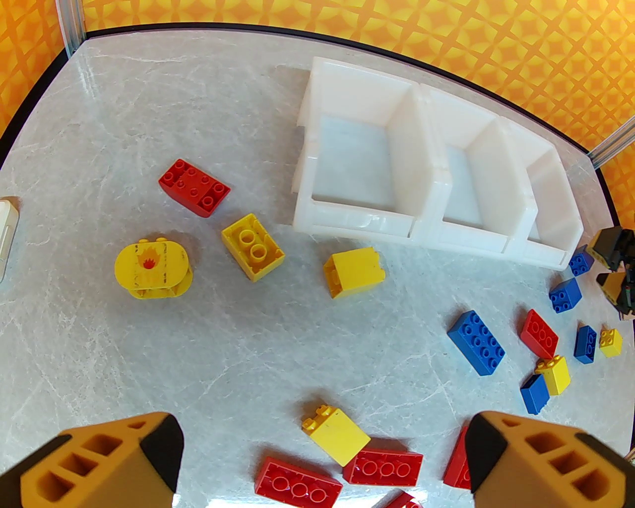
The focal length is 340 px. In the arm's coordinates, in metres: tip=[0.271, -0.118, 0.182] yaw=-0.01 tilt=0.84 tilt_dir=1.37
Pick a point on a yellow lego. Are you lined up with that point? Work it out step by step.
Yellow lego: pixel (331, 429)
Where the gripper would land if it went straight down: (252, 395)
Gap right in the image: about 0.056 m
Gap up in the image: about -0.024 m
Image right, in the arm's axes = (cos(yaw), sin(yaw)) = (cos(-0.01), sin(-0.01)) = (1.000, -0.010)
Image up, in the arm's axes = (-sin(yaw), cos(yaw)) = (0.010, 1.000)
Move = gap right * image right + gap up * image up = 0.056 * (1.000, -0.010) + (-0.024) * (0.010, 1.000) = (0.056, -0.025) m
Goal = tip + move = (0.271, -0.118) + (0.056, -0.025) = (0.327, -0.143) m
Length of the move = sqrt(0.056^2 + (-0.025)^2) = 0.061 m
Lined up (within 0.02 m)? 0.061 >= 0.02, so no
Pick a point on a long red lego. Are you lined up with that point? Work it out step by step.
Long red lego: pixel (184, 182)
Where the gripper would land if it went straight down: (252, 395)
Gap right in the image: about -0.072 m
Gap up in the image: about 0.177 m
Image right, in the arm's axes = (cos(yaw), sin(yaw)) = (cos(-0.01), sin(-0.01)) = (1.000, -0.010)
Image up, in the arm's axes = (-sin(yaw), cos(yaw)) = (0.010, 1.000)
Move = gap right * image right + gap up * image up = -0.072 * (1.000, -0.010) + 0.177 * (0.010, 1.000) = (-0.070, 0.178) m
Goal = tip + move = (0.271, -0.118) + (-0.070, 0.178) = (0.201, 0.060) m
Length of the move = sqrt((-0.070)^2 + 0.178^2) = 0.191 m
Lined up (within 0.02 m)? 0.191 >= 0.02, so no
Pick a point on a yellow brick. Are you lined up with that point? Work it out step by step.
Yellow brick: pixel (351, 272)
Where the gripper would land if it went straight down: (252, 395)
Gap right in the image: about 0.075 m
Gap up in the image: about 0.100 m
Image right, in the arm's axes = (cos(yaw), sin(yaw)) = (cos(-0.01), sin(-0.01)) = (1.000, -0.010)
Image up, in the arm's axes = (-sin(yaw), cos(yaw)) = (0.010, 1.000)
Move = gap right * image right + gap up * image up = 0.075 * (1.000, -0.010) + 0.100 * (0.010, 1.000) = (0.076, 0.099) m
Goal = tip + move = (0.271, -0.118) + (0.076, 0.099) = (0.347, -0.019) m
Length of the move = sqrt(0.076^2 + 0.099^2) = 0.125 m
Lined up (within 0.02 m)? 0.125 >= 0.02, so no
